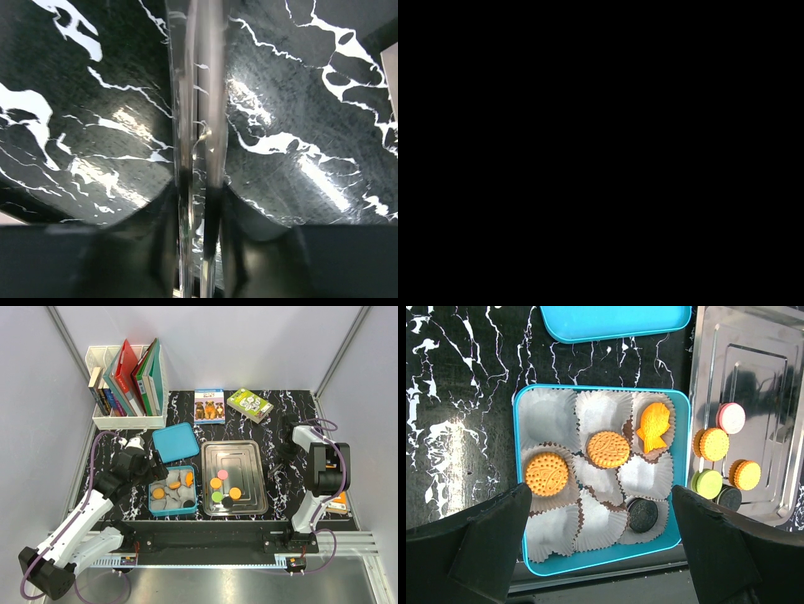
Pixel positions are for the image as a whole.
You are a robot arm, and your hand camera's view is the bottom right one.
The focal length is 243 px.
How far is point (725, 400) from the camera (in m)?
0.354
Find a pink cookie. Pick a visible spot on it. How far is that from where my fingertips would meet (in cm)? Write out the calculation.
Where the fingertips would meet: pixel (603, 489), depth ≈ 14.9 cm
Pink cookie: pixel (731, 418), depth ≈ 35.4 cm
Forward = object depth - fingertip depth = 35.4 - 14.9 = 20.5 cm
Right of the fingertips ≈ 18.7 cm
Down from the fingertips ≈ -7.6 cm
Total distance = √(forward² + right² + down²) = √(20.5² + 18.7² + (-7.6)²) = 28.8 cm
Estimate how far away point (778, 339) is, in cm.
37.5
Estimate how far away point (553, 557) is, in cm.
26.3
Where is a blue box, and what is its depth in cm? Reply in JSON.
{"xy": [518, 442], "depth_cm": 21.0}
